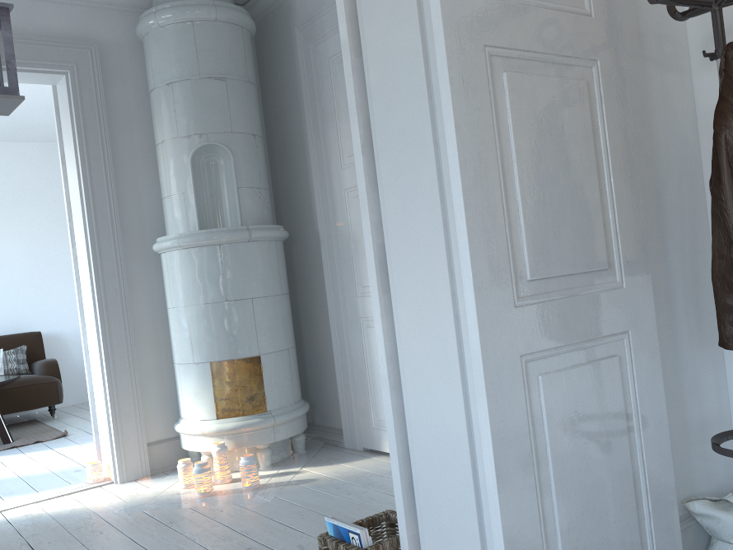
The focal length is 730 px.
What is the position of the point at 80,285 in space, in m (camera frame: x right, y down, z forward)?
(-1.69, 0.06, 4.37)

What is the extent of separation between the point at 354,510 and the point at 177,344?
153 cm

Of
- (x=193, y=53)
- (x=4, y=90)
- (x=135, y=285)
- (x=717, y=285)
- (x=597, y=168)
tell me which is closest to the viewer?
(x=717, y=285)

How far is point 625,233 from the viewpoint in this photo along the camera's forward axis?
193 cm

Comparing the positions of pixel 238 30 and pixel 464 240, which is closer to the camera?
pixel 464 240

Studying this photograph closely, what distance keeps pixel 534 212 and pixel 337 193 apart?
8.20 feet

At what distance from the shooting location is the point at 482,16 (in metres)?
1.67

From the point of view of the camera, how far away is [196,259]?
398cm

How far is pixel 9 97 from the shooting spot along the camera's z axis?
2.42 metres

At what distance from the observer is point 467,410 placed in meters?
1.68

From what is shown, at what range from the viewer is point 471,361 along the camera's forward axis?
5.46ft

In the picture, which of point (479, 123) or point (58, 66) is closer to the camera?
point (479, 123)

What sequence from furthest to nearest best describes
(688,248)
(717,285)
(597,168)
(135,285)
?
(135,285) > (688,248) > (597,168) > (717,285)

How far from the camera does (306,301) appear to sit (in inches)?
183

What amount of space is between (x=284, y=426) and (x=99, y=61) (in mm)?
2329

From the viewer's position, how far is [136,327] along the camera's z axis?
429cm

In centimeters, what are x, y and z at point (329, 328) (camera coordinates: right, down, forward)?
(-22, 33, 445)

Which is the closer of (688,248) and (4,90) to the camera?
(688,248)

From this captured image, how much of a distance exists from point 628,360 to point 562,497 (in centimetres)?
42

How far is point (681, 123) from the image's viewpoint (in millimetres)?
2270

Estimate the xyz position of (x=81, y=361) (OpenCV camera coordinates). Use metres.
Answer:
(-3.05, 0.92, 7.91)

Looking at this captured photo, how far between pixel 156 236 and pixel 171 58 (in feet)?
3.40

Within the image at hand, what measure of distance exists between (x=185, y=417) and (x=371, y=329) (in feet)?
3.78
